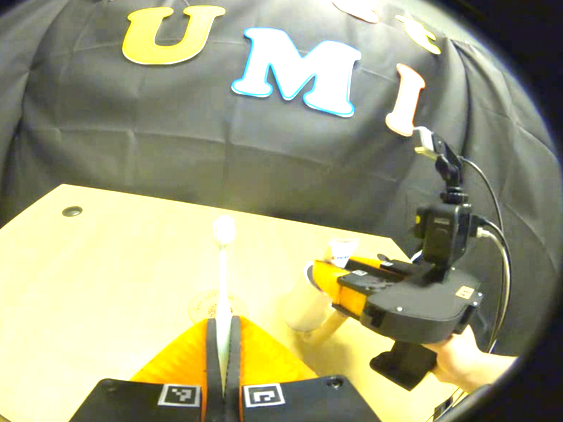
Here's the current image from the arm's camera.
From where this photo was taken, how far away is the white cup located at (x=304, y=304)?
31.7 centimetres
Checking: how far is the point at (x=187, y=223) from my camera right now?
54.7 centimetres
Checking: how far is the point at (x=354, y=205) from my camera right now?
92.5 centimetres
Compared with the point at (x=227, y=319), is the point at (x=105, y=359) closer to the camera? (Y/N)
N
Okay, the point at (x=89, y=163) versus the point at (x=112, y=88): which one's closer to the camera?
The point at (x=112, y=88)
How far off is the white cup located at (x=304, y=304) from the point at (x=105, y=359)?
29.2 centimetres
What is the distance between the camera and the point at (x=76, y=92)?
50.6 centimetres
